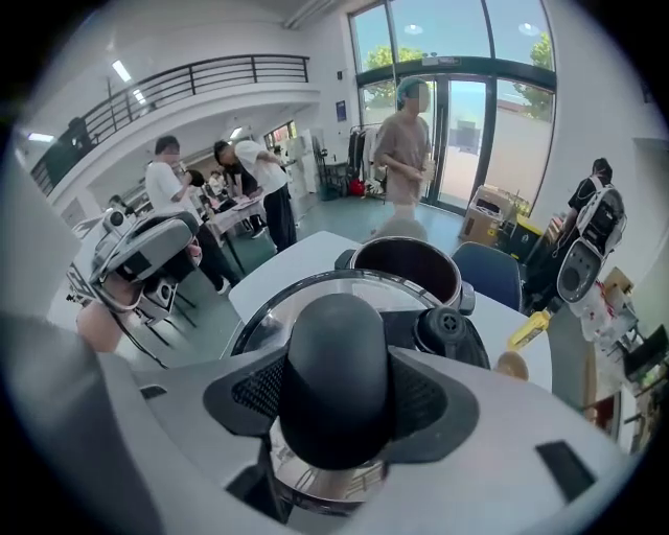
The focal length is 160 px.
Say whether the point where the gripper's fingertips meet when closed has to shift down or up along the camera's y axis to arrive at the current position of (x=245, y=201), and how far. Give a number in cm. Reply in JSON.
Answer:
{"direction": "up", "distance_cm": 104.4}

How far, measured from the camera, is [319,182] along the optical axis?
430.7cm

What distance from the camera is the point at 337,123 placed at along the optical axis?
10.535 ft

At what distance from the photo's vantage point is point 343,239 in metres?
0.871

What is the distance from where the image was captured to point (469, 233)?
6.522 ft

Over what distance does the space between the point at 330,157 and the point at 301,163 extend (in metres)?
1.060

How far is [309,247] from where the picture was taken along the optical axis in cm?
84.9

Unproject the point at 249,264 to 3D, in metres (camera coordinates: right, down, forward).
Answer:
(-1.347, -0.093, 2.208)

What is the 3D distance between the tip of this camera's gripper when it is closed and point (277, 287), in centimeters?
60.4

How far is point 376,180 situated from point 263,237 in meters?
2.901

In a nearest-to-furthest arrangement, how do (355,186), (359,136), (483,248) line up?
(483,248), (359,136), (355,186)

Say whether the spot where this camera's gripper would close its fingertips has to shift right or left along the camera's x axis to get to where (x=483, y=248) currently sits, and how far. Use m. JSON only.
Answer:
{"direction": "right", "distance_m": 0.708}

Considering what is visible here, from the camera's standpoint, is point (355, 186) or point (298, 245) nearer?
point (298, 245)

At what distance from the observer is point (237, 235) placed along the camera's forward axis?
9.979 feet

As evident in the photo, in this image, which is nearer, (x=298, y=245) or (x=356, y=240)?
(x=298, y=245)

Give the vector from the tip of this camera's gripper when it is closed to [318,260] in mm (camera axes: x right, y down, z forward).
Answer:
(-90, -103, 651)

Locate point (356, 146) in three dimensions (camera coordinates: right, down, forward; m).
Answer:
(0.416, -2.782, 2.993)

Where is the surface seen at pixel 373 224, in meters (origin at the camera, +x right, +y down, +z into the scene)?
(0.633, -0.841, 2.734)

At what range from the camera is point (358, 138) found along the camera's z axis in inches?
112.13

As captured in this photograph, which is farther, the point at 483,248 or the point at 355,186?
the point at 355,186

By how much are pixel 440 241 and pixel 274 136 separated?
701.6cm

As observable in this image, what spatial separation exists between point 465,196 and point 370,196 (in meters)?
2.189

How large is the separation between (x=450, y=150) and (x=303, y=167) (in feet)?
13.379

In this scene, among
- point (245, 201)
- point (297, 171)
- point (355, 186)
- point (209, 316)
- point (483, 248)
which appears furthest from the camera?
point (297, 171)

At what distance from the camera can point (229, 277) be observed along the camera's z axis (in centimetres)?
169.6

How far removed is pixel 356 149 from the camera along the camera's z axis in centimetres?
304.9

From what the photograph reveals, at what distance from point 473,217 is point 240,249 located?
382.8 centimetres
